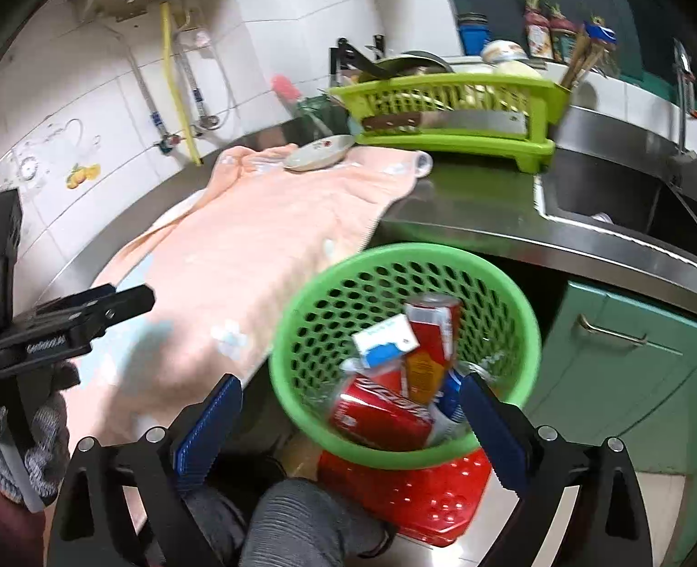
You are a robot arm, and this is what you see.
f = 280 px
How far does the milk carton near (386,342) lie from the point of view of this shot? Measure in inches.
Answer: around 12.0 inches
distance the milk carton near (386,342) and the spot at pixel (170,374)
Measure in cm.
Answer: around 23.9 centimetres
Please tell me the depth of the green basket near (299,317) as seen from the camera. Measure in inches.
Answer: around 12.8 inches
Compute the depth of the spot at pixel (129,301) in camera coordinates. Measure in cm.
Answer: around 13.3 centimetres
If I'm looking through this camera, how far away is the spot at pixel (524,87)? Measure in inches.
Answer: around 11.5 inches
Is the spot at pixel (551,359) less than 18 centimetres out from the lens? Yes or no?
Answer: no
